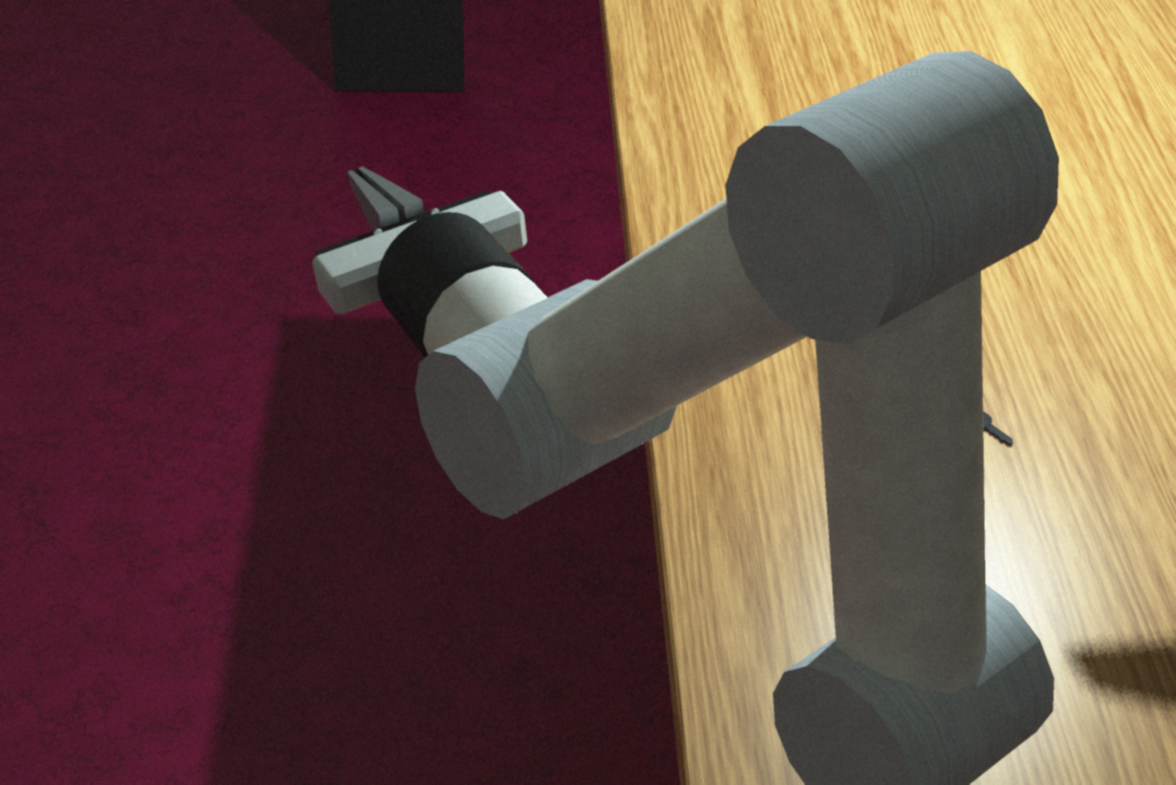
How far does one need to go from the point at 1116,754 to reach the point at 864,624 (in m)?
0.351

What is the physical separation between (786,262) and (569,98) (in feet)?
7.855

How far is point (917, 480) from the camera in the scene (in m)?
0.658

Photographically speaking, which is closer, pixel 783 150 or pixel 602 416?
pixel 783 150

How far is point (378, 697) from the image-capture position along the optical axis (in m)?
1.914

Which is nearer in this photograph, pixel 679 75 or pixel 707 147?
pixel 707 147

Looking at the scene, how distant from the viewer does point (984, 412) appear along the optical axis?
3.954 feet

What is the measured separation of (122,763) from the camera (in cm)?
183.1

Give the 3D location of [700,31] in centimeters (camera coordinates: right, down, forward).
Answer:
(11.0, -35.3, 164.6)

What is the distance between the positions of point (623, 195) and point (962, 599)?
77.8 centimetres

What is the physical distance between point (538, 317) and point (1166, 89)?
101.7 centimetres

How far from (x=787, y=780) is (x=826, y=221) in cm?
45.2

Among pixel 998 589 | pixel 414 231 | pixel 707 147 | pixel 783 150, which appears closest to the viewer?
pixel 783 150

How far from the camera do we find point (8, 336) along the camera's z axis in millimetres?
2400

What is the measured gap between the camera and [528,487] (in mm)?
757

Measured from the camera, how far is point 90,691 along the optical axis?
1.907 metres

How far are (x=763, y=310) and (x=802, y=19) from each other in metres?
1.078

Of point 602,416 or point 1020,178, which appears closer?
point 1020,178

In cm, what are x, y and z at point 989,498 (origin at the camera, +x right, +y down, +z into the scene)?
(27.2, 7.2, 113.9)

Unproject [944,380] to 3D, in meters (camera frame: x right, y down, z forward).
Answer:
(0.135, -0.005, 0.639)

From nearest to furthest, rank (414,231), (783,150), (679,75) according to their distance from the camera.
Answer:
(783,150) → (414,231) → (679,75)

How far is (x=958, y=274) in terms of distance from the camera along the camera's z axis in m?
0.618

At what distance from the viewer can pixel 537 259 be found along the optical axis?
258.8 cm
